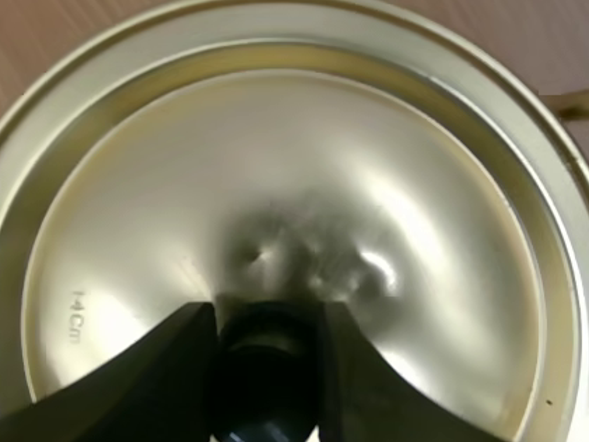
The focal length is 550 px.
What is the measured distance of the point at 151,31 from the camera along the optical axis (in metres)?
0.131

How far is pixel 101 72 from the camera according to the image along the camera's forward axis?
0.439 ft

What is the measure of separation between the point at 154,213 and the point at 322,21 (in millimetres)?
65

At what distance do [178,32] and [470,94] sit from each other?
72 millimetres

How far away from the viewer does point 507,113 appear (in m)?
0.124

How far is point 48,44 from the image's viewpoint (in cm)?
20.3

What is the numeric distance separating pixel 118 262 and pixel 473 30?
143 millimetres

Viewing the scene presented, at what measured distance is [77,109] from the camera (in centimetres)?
13.5

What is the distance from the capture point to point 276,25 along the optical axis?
0.422ft

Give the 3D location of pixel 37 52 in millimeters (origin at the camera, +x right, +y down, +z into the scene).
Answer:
(-96, -63, 204)

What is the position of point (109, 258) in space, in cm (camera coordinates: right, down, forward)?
(-4.8, 1.0, 14.6)

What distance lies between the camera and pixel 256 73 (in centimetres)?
13.6

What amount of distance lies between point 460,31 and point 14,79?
6.56 inches

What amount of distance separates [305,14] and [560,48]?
11.2 centimetres

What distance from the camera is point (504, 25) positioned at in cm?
18.8

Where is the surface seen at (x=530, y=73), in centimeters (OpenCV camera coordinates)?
(8.6, -5.4, 19.0)

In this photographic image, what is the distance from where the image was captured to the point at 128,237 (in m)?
0.145
